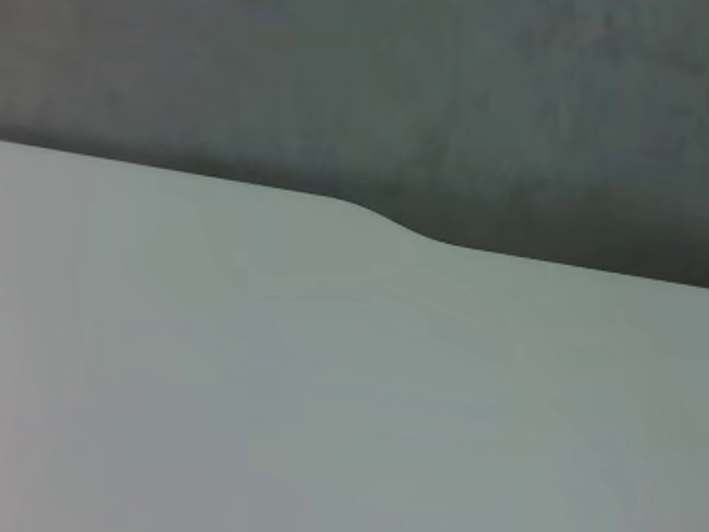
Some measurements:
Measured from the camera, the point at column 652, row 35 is 54.0 centimetres away.
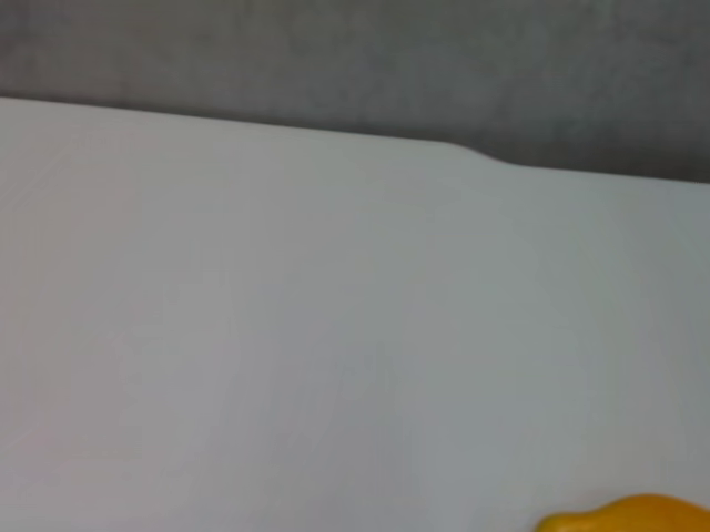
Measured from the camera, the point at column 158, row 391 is 34.7 centimetres away.
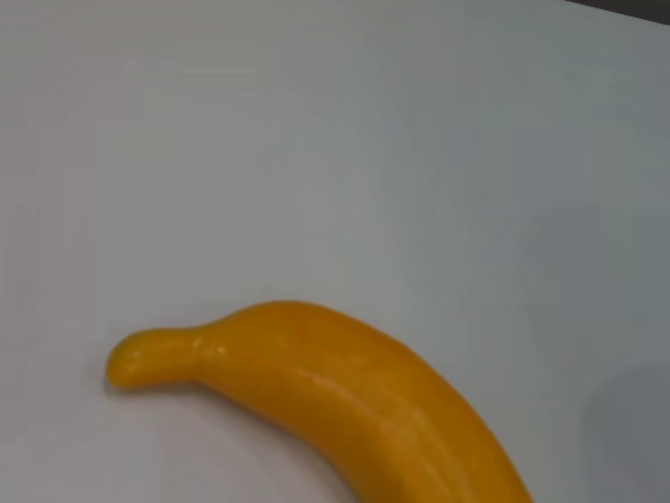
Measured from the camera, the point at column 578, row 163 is 36.5 centimetres away.
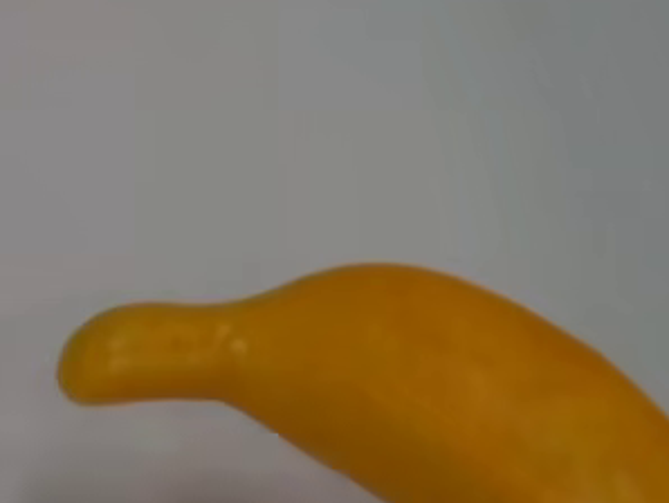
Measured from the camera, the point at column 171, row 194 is 31.1 centimetres away.
